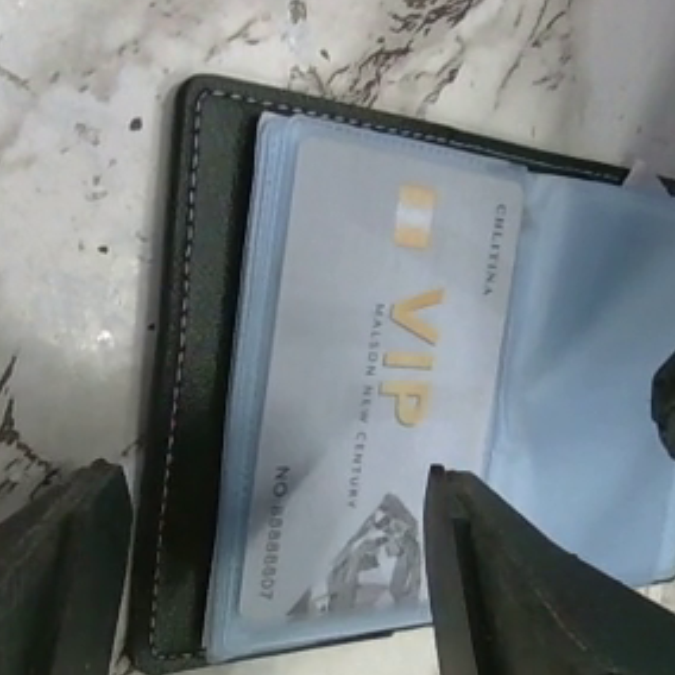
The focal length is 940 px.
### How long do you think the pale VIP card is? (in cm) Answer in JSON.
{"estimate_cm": 8.9}

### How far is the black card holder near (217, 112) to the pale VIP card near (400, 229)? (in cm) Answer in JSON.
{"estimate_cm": 4.0}

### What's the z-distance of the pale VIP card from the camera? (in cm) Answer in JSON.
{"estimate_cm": 17.1}

